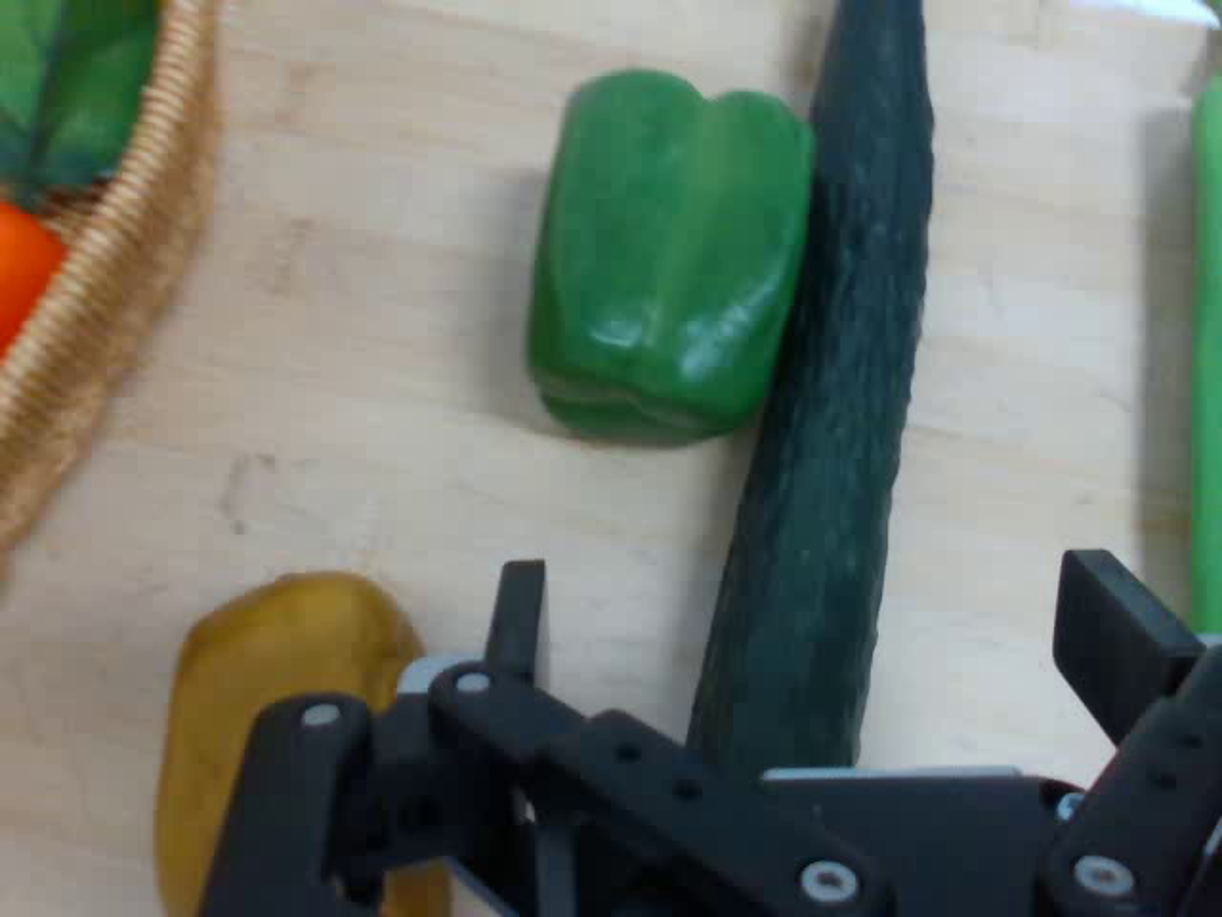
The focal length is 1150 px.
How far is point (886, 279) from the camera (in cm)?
27.5
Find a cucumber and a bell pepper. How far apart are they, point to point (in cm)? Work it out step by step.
Cucumber: at (825, 440), depth ~ 26.1 cm
Bell pepper: at (659, 251), depth ~ 25.5 cm
Offset in the image plane ~ 5.6 cm
Depth offset = 26.1 - 25.5 = 0.6 cm
Straight-line distance = sqrt(offset in the image plane**2 + depth offset**2) = sqrt(5.6**2 + 0.6**2) = 5.6 cm
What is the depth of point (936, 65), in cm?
33.6
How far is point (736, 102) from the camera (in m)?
0.272
